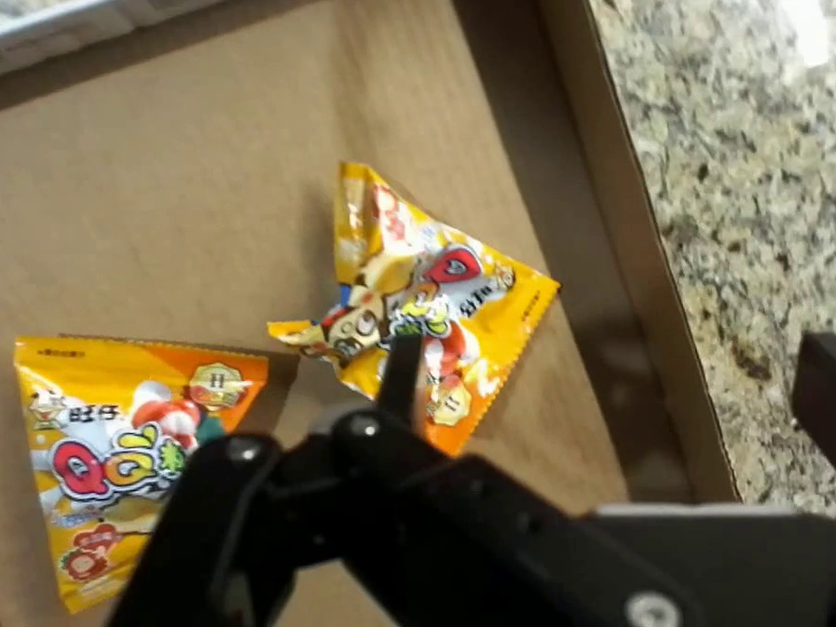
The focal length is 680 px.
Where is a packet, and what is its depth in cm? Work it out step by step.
Pixel: (431, 285)
Edges: (335, 265), (509, 372)
Apparent span = √((509 − 335)² + (372 − 265)²) = 204 px
Real span ≈ 8.6 cm
Distance = focal length × real span ÷ apparent span = 680 × 8.6 ÷ 204 = 28.7 cm
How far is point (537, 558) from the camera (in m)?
0.08
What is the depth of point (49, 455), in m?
0.26
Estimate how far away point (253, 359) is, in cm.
27.2
